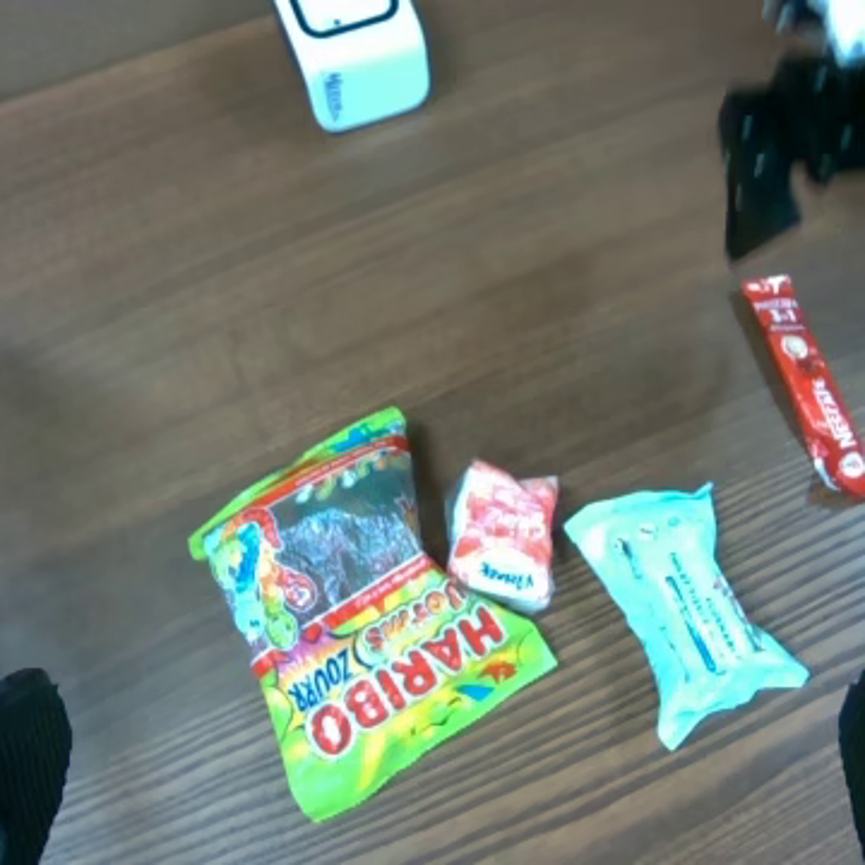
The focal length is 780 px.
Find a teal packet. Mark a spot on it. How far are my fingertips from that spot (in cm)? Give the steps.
Where the fingertips would meet: pixel (451, 710), depth ≈ 9.5 cm
Teal packet: pixel (645, 532), depth ≈ 40.3 cm
Forward = object depth − fingertip depth = 40.3 − 9.5 = 30.8 cm
Right of the fingertips ≈ 9.7 cm
Down from the fingertips ≈ 1.7 cm
Straight-line distance = √(forward² + right² + down²) = √(30.8² + 9.7² + 1.7²) = 32.3 cm
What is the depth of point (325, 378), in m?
0.486
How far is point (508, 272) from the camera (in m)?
0.517
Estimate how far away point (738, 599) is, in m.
0.421
